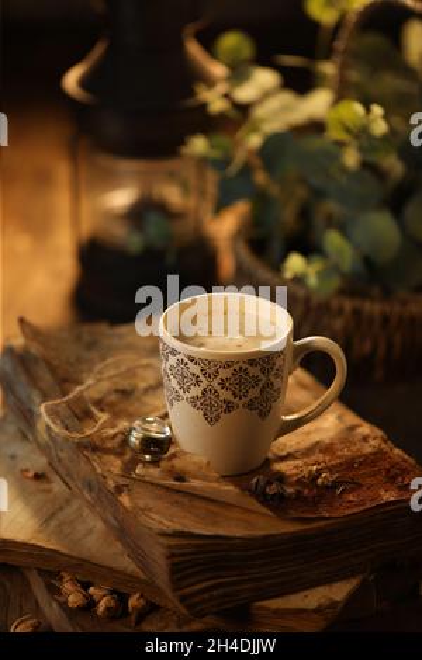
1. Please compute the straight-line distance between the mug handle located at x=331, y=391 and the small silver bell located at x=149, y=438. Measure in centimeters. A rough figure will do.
12 centimeters
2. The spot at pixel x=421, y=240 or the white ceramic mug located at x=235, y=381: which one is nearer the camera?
The white ceramic mug located at x=235, y=381
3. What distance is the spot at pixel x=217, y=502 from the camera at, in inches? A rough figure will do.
39 inches
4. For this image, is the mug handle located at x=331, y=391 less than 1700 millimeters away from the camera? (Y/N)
Y
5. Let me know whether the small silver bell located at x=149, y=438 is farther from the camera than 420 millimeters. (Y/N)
Y
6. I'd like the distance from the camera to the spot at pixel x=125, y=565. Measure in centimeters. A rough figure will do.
100 centimeters
